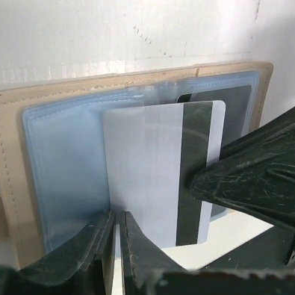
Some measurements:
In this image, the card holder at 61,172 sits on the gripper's left.
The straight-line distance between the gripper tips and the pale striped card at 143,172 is 0.03m.
